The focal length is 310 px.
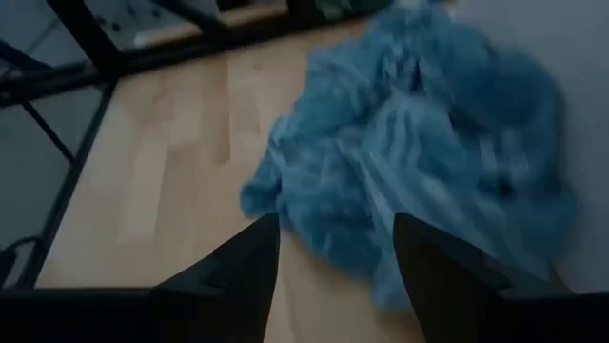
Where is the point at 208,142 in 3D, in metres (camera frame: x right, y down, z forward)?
(-0.131, -0.041, 0.410)

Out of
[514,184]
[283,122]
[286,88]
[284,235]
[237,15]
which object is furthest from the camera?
[237,15]

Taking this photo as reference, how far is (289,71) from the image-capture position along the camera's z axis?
19.51 inches

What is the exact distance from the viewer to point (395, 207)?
0.215 meters

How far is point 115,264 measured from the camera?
30.7 cm

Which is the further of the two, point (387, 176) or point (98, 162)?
point (98, 162)

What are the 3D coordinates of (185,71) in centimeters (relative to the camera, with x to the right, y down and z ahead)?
(-21.9, -18.1, 54.9)

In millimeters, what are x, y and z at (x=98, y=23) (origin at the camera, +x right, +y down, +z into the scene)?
(-347, -249, 507)

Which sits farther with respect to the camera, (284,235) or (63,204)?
(63,204)

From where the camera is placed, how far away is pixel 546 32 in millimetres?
185

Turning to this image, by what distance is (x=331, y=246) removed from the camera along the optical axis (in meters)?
0.257

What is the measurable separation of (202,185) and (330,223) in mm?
173

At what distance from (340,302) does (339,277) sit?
0.021m

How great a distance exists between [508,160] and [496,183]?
1.7 cm

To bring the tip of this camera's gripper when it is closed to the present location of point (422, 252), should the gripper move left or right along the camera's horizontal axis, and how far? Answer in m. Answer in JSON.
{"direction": "right", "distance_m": 0.021}

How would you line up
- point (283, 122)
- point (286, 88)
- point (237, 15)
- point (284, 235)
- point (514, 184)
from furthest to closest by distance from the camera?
point (237, 15) > point (286, 88) > point (283, 122) > point (284, 235) > point (514, 184)

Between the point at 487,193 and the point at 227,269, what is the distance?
0.182m

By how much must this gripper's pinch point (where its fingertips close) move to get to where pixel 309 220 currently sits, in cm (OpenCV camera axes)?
(-0.9, 2.3, 16.2)

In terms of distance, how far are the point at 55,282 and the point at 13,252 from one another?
0.179 feet

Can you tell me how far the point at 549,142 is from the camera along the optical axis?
18.3 centimetres

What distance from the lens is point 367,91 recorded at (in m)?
0.308

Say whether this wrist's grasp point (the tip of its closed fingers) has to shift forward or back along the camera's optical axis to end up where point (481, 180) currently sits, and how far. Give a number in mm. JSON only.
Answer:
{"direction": "forward", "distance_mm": 87}

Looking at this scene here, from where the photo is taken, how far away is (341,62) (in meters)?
0.368

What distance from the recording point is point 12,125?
51.0 centimetres

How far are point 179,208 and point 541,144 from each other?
0.331m

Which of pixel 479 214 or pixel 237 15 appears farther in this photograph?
pixel 237 15

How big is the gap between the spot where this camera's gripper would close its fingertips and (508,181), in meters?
0.141
